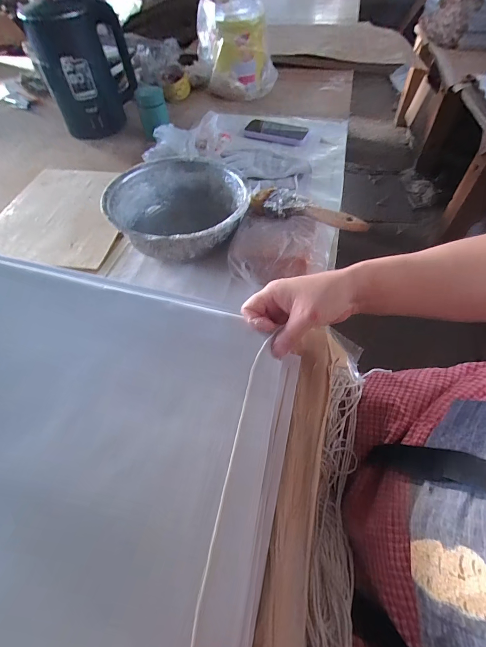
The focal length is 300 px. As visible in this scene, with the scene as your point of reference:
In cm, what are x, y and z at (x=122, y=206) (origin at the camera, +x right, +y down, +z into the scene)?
(-19.4, -18.9, 48.6)

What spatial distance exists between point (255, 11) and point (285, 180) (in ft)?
1.76

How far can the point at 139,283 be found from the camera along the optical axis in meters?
0.46

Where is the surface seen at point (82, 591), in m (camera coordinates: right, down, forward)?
(-0.115, 0.193, 0.217)

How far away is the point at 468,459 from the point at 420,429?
79 mm

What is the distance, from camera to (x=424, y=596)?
23.3 centimetres

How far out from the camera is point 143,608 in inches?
8.63

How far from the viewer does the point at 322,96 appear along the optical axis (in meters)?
0.90

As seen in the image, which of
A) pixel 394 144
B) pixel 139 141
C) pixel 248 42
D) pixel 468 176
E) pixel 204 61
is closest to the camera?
pixel 139 141

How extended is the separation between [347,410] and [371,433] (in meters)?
0.04

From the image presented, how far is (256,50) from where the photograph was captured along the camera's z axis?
0.82 m

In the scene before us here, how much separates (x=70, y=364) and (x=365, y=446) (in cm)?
35.3

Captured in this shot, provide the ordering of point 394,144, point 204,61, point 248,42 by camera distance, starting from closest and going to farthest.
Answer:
point 248,42 < point 204,61 < point 394,144

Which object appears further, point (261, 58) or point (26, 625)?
point (261, 58)

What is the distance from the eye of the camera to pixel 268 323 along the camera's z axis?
1.018ft

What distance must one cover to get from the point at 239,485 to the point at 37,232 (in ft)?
1.75

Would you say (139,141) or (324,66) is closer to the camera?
(139,141)

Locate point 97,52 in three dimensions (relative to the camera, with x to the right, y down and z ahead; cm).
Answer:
(-32.6, -60.8, 67.7)

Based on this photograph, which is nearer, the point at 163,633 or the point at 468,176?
the point at 163,633

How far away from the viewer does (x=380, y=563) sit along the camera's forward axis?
287mm

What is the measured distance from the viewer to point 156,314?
0.33 m

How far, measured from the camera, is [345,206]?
1.70 metres

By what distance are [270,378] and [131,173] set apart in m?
0.42
